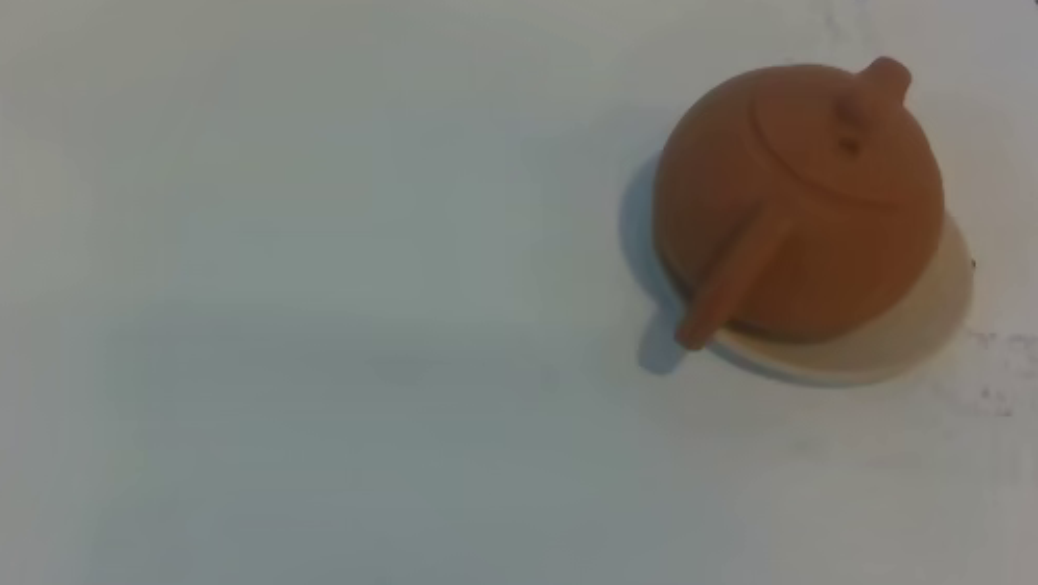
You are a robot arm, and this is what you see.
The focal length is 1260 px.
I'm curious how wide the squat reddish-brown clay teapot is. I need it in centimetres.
9.2cm
